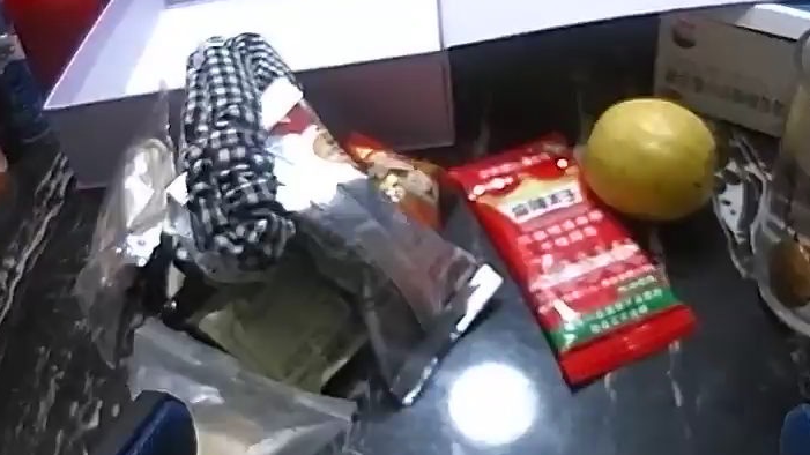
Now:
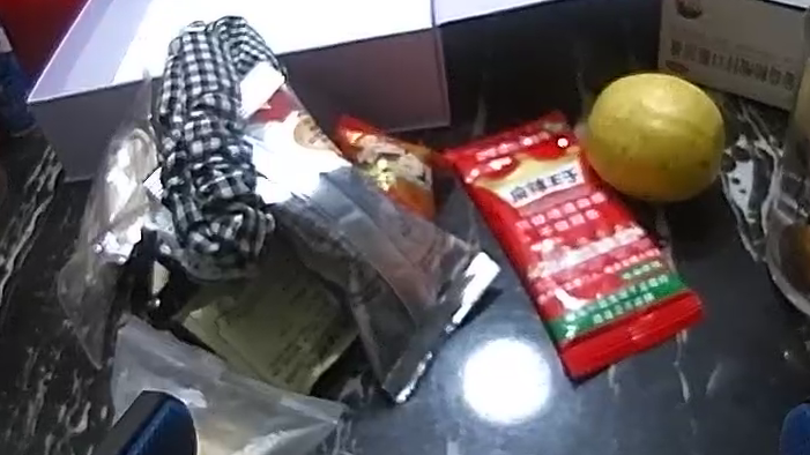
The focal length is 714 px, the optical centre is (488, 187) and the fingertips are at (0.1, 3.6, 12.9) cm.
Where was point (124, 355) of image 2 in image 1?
[142, 353]
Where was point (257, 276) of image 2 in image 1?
[272, 281]
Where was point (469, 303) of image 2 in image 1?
[473, 312]
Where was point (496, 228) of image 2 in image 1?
[498, 242]
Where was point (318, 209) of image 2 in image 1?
[335, 218]
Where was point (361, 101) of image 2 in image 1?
[371, 119]
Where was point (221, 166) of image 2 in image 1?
[247, 174]
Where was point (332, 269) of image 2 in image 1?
[346, 275]
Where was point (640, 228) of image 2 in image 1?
[635, 244]
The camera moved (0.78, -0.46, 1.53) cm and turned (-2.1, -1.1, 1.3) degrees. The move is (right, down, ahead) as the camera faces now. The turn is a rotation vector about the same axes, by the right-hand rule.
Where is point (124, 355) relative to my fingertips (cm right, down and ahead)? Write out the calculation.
Match in image 1: (142, 353)
Lens distortion: too large to triangulate
Depth ≈ 22.7 cm
Right of the camera ≈ -13.1 cm
Down from the camera ≈ 6.0 cm
Offset = (right, down, depth) − fingertips = (-13.1, 6.0, 22.7) − (0.1, 3.6, 12.9) = (-13.2, 2.4, 9.8) cm
If I closed now, would that point be between the fingertips? no
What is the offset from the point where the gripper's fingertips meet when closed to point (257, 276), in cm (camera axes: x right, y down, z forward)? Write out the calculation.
Match in image 1: (272, 281)
Lens distortion: small
With the camera's turn undone = (272, 281) rotated by (2.1, 1.1, -1.3) degrees = (290, 259)
Parallax in x = 290 − 257 = 33 px
Pixels from centre = 290 − 488 = -198 px
Depth = (focal length × move right − pixels from centre × move ahead) ÷ parallax = (714 × 0.78 − (-198) × 1.53) ÷ 33 = (556.92 − (-302.94)) ÷ 33 = 859.86 ÷ 33 = 26.1 cm
Right of the camera ≈ -8.9 cm
Down from the camera ≈ 3.4 cm
Offset = (right, down, depth) − fingertips = (-8.9, 3.4, 26.1) − (0.1, 3.6, 12.9) = (-9.0, -0.2, 13.2) cm
If I closed now, would that point be between the fingertips? no
